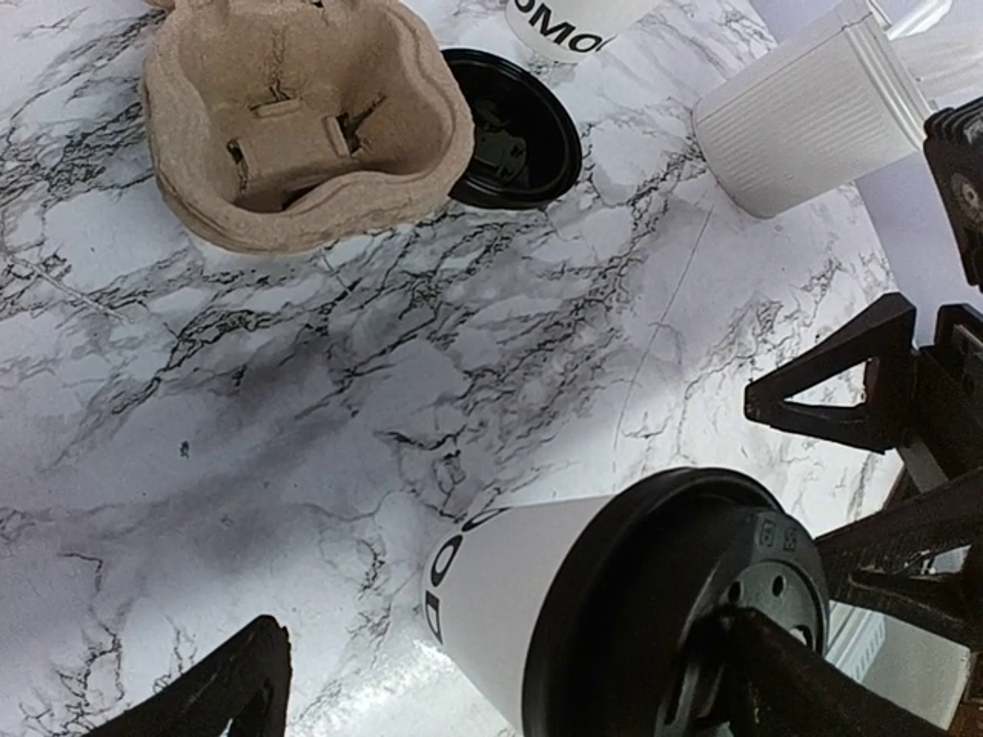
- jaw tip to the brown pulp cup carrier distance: 7.5 inches
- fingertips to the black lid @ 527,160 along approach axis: 7.8 inches
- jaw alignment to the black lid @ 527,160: right: 0.4 inches / up: 3.3 inches
